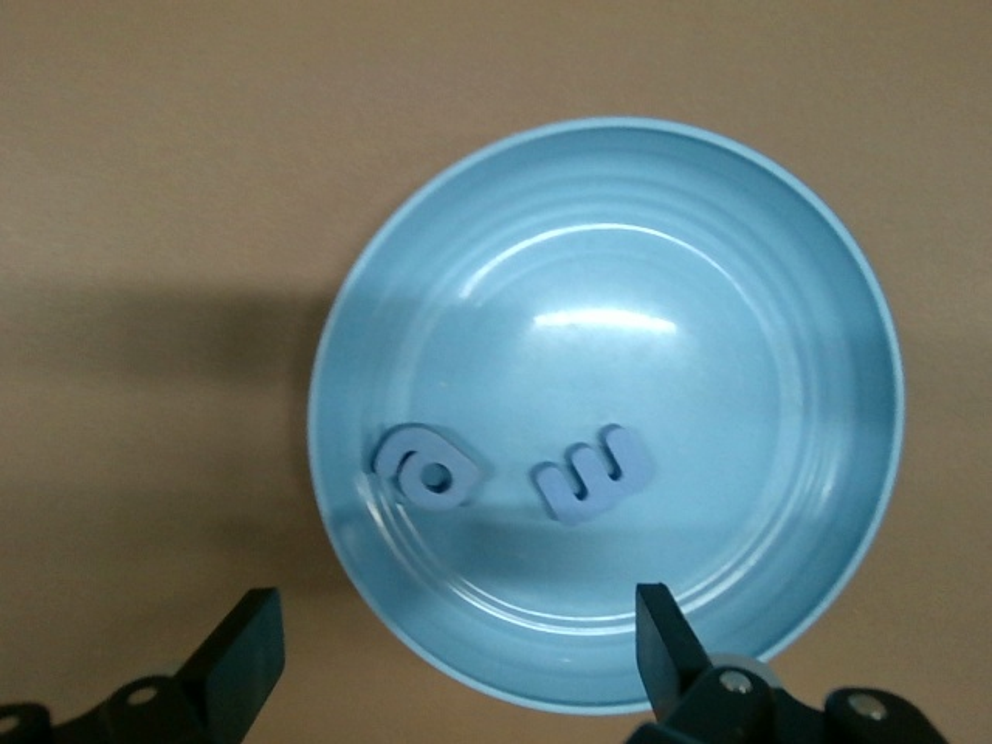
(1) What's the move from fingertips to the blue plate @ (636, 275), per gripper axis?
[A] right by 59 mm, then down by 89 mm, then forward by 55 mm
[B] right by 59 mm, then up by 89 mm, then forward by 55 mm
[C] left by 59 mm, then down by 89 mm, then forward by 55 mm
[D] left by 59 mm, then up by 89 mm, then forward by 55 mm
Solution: [B] right by 59 mm, then up by 89 mm, then forward by 55 mm
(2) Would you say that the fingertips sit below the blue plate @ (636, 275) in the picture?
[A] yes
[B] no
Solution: [A] yes
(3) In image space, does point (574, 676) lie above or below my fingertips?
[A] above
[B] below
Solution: [B] below
